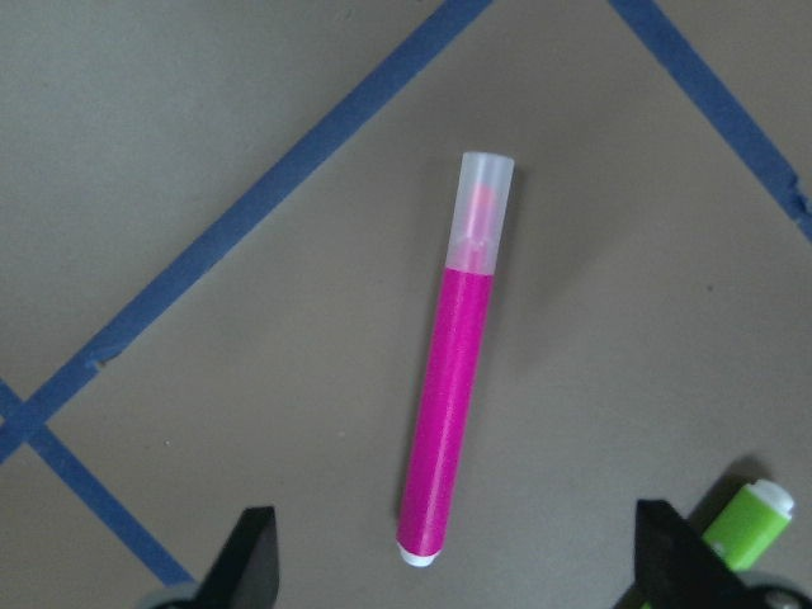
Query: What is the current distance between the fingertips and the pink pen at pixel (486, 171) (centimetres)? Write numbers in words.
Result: ten centimetres
